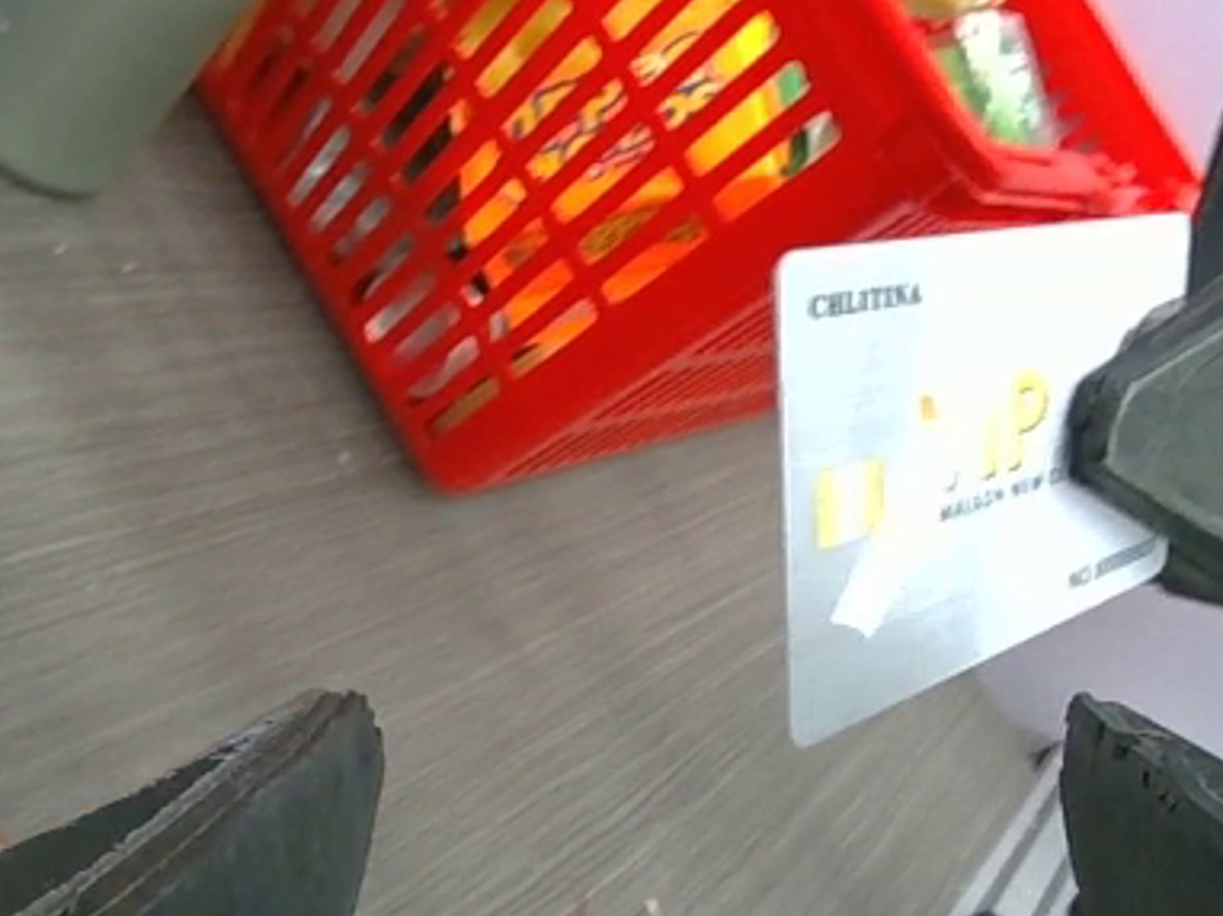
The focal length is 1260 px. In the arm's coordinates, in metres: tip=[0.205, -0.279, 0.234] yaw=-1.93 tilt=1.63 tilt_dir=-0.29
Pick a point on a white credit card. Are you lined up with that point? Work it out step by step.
White credit card: at (946, 542)
Spot straight below the gripper: (717, 734)
Error right in the image ≈ 0.010 m
Error up in the image ≈ 0.019 m
Image right, in the arm's axes = (cos(yaw), sin(yaw)) = (cos(-1.93), sin(-1.93)) = (-0.352, -0.936)
Image up, in the arm's axes = (-sin(yaw), cos(yaw)) = (0.936, -0.352)
Move = error right × image right + error up × image up = 0.010 × (-0.352, -0.936) + 0.019 × (0.936, -0.352) = (0.014, -0.016) m
Target = tip + move = (0.205, -0.279) + (0.014, -0.016) = (0.219, -0.295) m
Length of the move = √(0.014² + (-0.016)²) = 0.021 m
Lined up (within 0.02 m)? 0.021 ≥ 0.02, so no
